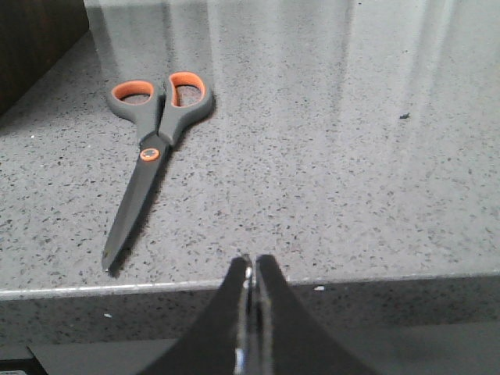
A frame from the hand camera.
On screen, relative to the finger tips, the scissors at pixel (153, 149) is higher.
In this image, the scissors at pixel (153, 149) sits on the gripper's left.
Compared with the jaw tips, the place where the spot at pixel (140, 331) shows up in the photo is lower.
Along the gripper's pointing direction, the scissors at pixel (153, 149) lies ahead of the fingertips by 12 cm.
